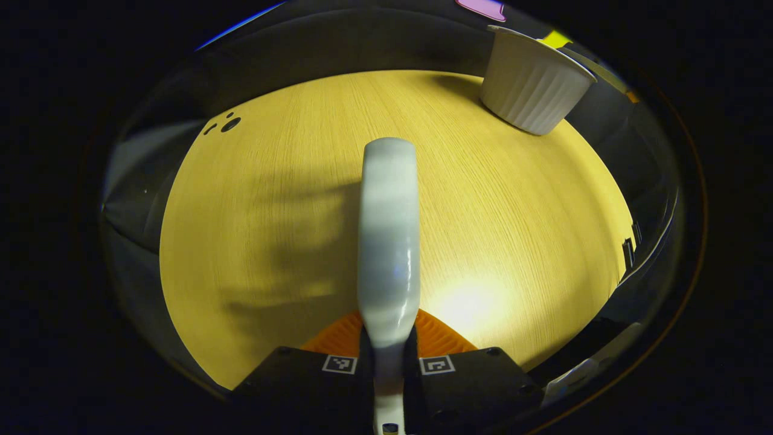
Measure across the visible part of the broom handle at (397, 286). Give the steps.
True size ≈ 3.6 cm
Edge pixels: (357, 286), (420, 286)
Size in pixels = 420 − 357 = 63 px
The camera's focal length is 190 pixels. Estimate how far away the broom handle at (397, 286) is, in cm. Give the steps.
Distance from the camera = focal length × true size / size in pixels = 190 × 3.6 / 63 = 10.9 cm
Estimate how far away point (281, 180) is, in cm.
20.8
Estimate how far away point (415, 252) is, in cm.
10.8
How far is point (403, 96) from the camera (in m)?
0.267
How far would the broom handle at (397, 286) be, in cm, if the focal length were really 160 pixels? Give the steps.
Distance from the camera = focal length × true size / size in pixels = 160 × 3.6 / 63 = 9.1 cm
